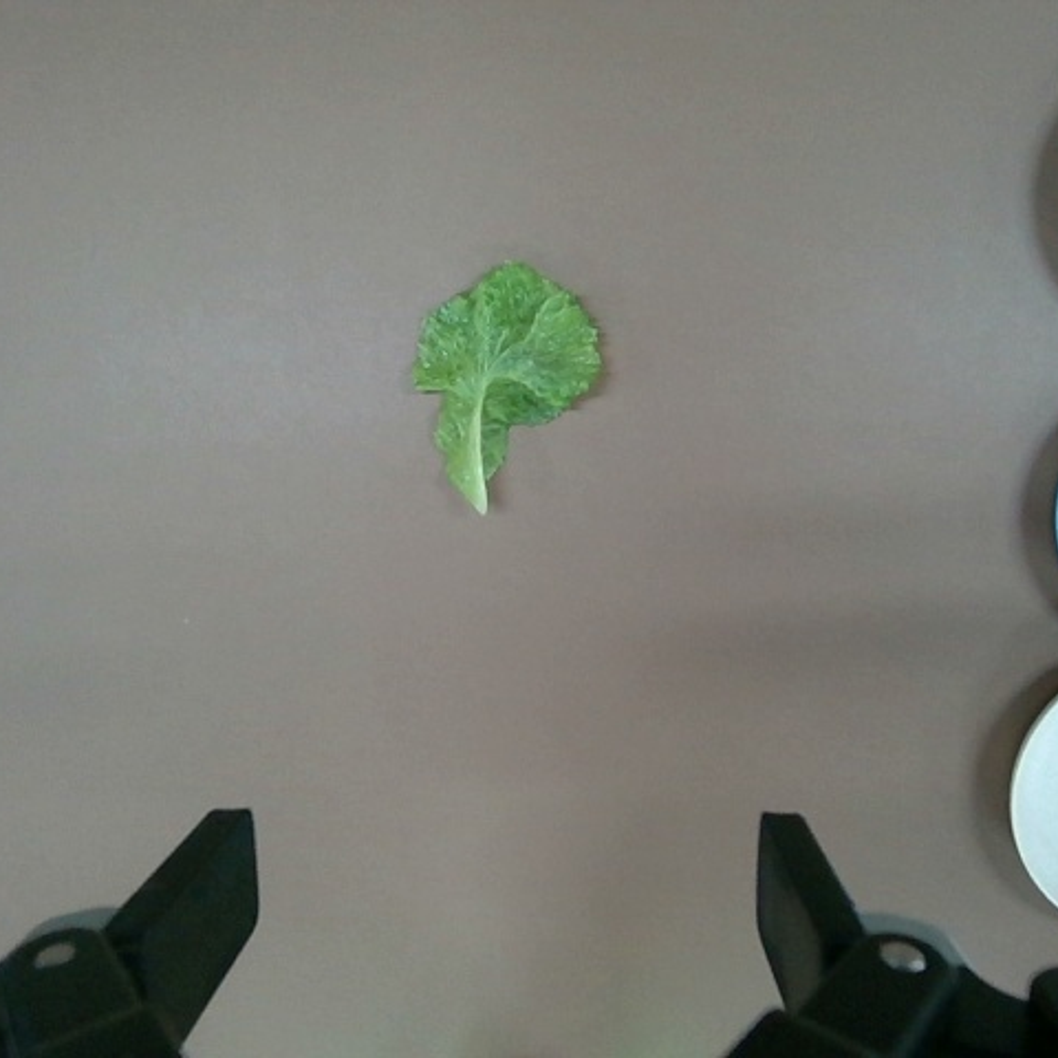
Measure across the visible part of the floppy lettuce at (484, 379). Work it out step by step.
Actual size ≈ 13.8 cm
Endpoints: (434, 439), (561, 289)
Apparent size = sqrt((561 - 434)^2 + (439 - 289)^2) = 197 px
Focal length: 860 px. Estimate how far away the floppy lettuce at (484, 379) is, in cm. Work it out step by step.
Depth = focal length * actual size / apparent size = 860 * 13.8 / 197 = 60.2 cm
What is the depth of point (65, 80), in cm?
59.1
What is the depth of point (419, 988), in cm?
68.2
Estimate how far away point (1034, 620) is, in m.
0.63
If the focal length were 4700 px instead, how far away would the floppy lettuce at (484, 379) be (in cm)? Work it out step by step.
Depth = focal length * actual size / apparent size = 4700 * 13.8 / 197 = 329.2 cm
